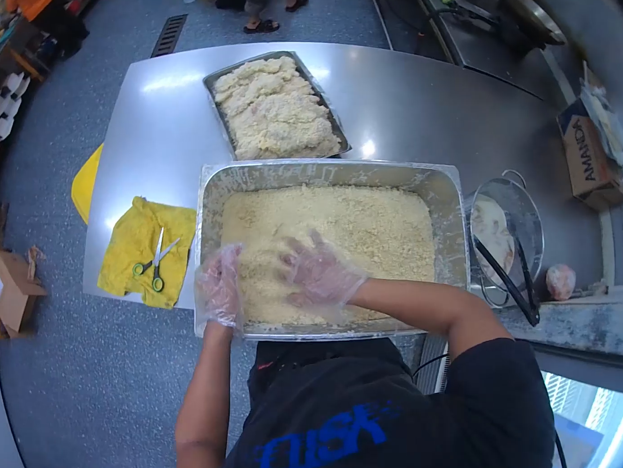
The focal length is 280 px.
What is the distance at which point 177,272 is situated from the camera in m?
0.588

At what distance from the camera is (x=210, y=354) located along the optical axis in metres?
0.378

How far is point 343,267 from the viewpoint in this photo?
1.598 ft

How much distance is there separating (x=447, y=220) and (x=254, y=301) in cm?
45.0

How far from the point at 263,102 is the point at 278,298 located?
0.421 metres

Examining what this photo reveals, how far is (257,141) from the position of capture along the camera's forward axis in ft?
1.872

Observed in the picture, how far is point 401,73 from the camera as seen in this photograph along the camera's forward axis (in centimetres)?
110.9

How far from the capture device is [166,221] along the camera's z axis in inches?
23.85

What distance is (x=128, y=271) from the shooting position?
0.579 m

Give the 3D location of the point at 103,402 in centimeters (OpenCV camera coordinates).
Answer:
(-130.0, 113.0, 117.2)

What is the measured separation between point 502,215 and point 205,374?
2.551ft

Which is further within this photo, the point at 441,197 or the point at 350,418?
the point at 441,197

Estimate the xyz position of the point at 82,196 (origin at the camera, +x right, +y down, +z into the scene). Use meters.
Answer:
(-0.967, -0.168, 0.877)

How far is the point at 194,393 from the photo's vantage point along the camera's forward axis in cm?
34.5

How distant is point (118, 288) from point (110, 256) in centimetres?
8.9

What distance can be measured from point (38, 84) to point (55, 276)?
182.5cm

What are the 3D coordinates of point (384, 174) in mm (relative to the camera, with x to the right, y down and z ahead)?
(154, -121, 557)

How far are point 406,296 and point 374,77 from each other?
53.44 inches

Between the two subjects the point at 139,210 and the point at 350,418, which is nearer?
the point at 350,418

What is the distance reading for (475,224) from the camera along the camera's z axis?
61.7cm
